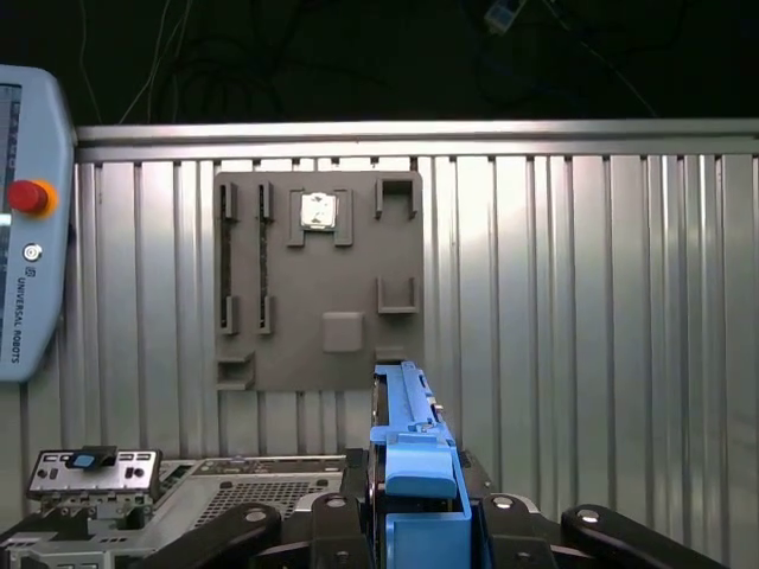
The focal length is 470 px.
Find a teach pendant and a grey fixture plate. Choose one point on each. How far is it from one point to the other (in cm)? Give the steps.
Teach pendant: at (25, 227), depth ≈ 43.1 cm
Grey fixture plate: at (318, 285), depth ≈ 46.5 cm
Gap in the image plane ≈ 27.4 cm
Depth gap = 46.5 - 43.1 = 3.4 cm
Distance = √(gap in the image plane² + depth gap²) = √(27.4² + 3.4²) = 27.6 cm
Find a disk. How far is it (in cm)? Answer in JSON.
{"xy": [409, 456], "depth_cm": 12.5}
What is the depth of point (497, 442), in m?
0.479
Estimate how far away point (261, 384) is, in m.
0.465
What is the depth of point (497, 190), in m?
0.478
